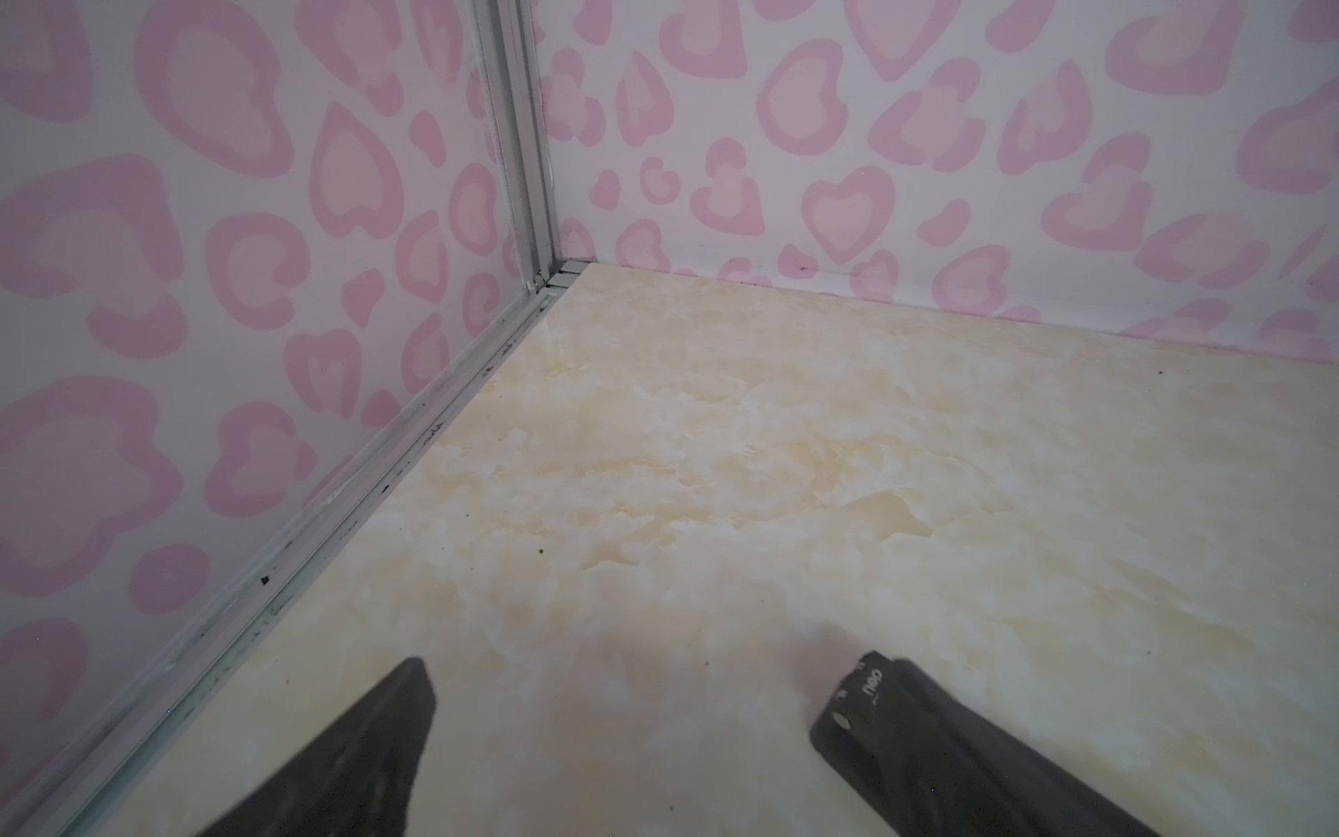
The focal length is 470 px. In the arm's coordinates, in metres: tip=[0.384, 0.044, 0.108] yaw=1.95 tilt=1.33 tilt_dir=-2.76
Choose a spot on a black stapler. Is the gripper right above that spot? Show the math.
Black stapler: pixel (941, 771)
Going straight down, the gripper lands at: (648, 821)
Offset right in the picture ≈ 0.047 m
Offset up in the picture ≈ -0.017 m (measured parallel to the ground, though from here the point appears above the landing spot)
Picture right, in the arm's axes = (cos(yaw), sin(yaw)) = (cos(1.95), sin(1.95)) = (-0.370, 0.929)
Picture up, in the arm's axes = (-sin(yaw), cos(yaw)) = (-0.929, -0.370)
Move = offset right × picture right + offset up × picture up = 0.047 × (-0.370, 0.929) + (-0.017) × (-0.929, -0.370) = (-0.002, 0.050) m
New position = tip + move = (0.384, 0.044) + (-0.002, 0.050) = (0.382, 0.094) m
Length of the move = √((-0.002)² + 0.050²) = 0.050 m
Lined up (within 0.02 m)? 0.050 ≥ 0.02, so no
